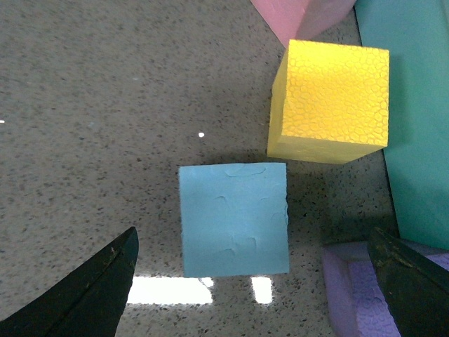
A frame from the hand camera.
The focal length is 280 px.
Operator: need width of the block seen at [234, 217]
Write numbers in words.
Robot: Fifty-seven millimetres
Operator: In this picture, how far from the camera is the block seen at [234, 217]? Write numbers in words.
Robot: One hundred fifty-one millimetres
